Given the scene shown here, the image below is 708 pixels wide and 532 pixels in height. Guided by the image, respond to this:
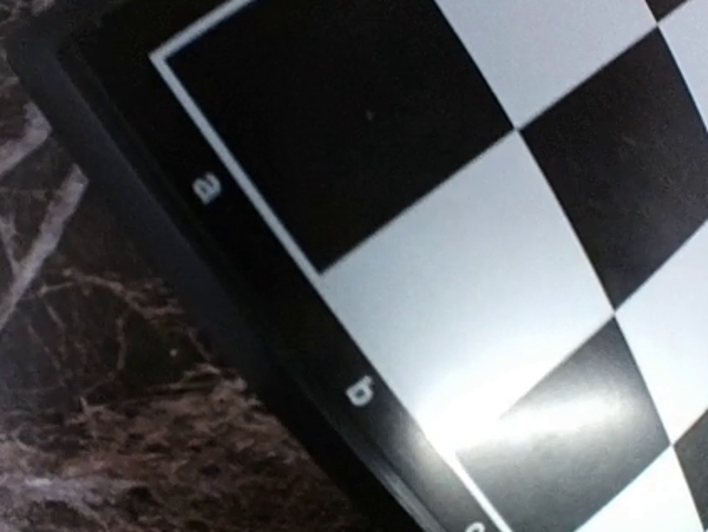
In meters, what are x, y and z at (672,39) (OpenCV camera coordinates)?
(0.051, -0.036, 0.077)

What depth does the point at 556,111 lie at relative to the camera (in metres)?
0.075

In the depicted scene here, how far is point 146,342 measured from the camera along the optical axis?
0.082 meters

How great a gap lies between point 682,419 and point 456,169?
0.062 meters

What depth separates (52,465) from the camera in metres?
0.081

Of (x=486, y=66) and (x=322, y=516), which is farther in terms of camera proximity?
(x=322, y=516)

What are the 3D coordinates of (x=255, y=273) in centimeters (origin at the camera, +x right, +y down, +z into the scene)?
(-1.3, 0.1, 7.3)

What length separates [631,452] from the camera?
3.47 inches

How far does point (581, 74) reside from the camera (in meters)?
0.075

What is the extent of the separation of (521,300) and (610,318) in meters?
0.016

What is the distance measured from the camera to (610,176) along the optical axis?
0.078 meters

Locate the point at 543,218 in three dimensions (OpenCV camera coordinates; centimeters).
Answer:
(2.6, -0.7, 7.7)

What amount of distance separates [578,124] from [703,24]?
0.033 m

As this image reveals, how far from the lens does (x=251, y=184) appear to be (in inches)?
2.80

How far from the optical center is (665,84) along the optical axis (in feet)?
0.255

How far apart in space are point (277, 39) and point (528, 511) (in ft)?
0.268

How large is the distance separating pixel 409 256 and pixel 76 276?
0.048 meters

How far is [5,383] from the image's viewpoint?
7.7 centimetres

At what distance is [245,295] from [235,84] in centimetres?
2.7

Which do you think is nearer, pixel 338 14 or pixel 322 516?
pixel 338 14
